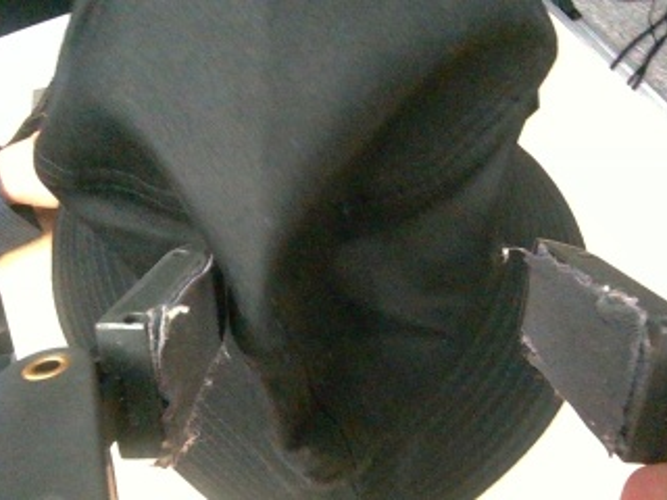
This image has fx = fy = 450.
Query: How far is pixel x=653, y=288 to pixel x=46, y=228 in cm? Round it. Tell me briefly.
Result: Pixel x=653, y=288 and pixel x=46, y=228 sit about 52cm from each other.
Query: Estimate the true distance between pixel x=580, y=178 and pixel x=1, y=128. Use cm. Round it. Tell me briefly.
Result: Straight-line distance, pixel x=580, y=178 to pixel x=1, y=128: 124cm.
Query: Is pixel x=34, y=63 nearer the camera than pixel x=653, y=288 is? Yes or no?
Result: No
